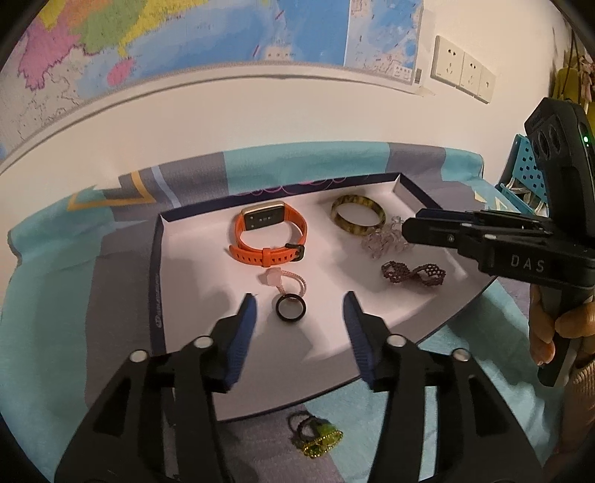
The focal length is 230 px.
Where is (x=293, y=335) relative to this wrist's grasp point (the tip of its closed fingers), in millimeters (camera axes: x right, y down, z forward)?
(-3, 34, 22)

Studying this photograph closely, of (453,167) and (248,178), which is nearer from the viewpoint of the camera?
(248,178)

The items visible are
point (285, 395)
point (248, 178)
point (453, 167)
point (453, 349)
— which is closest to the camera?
point (285, 395)

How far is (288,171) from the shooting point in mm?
295

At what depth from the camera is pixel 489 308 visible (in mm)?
169

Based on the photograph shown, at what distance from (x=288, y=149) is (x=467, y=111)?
0.427 meters

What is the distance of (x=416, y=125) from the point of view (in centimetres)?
33.7

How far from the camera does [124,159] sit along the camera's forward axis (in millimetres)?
213

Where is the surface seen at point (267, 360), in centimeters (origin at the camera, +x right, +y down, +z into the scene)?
(-2.1, 8.1, 13.8)

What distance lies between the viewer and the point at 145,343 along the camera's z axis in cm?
13.2

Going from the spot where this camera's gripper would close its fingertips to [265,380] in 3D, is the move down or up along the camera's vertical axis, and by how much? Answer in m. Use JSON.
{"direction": "down", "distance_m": 0.057}

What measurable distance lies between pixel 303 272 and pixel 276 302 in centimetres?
3.8

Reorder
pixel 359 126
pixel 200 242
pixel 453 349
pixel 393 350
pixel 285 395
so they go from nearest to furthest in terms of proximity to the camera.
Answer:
pixel 393 350, pixel 285 395, pixel 453 349, pixel 200 242, pixel 359 126

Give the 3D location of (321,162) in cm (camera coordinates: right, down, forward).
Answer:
(3.1, -10.8, 30.4)

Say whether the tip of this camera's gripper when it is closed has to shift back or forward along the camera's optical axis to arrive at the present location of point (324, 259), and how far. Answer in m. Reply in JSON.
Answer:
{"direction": "forward", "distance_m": 0.074}

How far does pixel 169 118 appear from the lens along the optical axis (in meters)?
0.209

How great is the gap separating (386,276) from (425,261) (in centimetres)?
6.0

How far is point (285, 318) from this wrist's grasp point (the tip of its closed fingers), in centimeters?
3.6

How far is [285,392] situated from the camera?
0.123 metres

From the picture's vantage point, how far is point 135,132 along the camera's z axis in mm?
200

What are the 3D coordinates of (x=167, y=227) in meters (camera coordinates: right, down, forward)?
(-0.131, -0.012, 0.201)

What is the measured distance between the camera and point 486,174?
52.5 centimetres

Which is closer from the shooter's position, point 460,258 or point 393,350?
point 393,350

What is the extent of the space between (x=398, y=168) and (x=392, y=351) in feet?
1.189

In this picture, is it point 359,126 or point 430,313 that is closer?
point 430,313

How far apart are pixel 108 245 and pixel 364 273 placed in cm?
27.2

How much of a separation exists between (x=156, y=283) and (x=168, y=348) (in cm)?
5.0
